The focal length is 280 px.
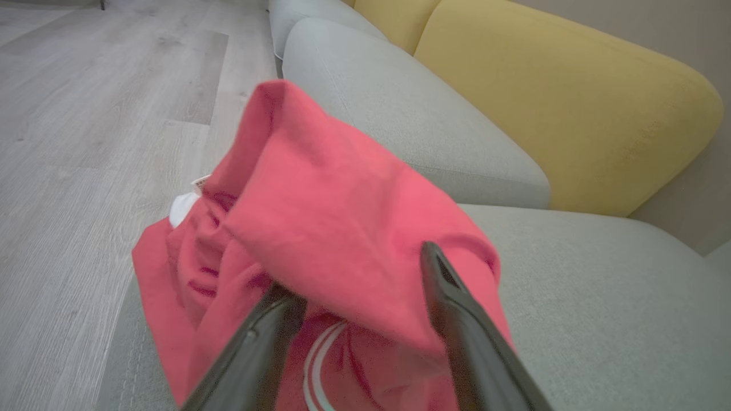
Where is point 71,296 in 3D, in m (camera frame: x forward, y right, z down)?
(0.480, -0.511, 0.157)

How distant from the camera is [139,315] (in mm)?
208

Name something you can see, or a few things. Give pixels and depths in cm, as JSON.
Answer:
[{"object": "large grey-green fabric seat", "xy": [599, 296], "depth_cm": 33.8}]

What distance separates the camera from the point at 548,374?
0.757ft

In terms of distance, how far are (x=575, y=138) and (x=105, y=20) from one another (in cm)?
212.3

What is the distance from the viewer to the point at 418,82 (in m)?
0.873

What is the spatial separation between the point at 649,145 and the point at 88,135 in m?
1.419

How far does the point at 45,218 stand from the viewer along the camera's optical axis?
0.562 metres

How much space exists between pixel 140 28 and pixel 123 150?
3.835 feet

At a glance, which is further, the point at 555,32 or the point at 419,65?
the point at 419,65

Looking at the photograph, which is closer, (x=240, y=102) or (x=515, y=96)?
(x=515, y=96)

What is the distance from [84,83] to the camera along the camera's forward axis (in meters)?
0.947

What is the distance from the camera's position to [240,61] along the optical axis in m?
1.544

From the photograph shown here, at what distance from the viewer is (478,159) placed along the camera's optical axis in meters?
0.615

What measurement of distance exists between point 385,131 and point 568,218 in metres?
0.365

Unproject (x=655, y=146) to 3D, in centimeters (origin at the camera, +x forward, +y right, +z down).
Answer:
(62.0, 64.8, -13.3)

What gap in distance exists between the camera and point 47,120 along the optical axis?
76.3cm

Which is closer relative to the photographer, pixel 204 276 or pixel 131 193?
pixel 204 276
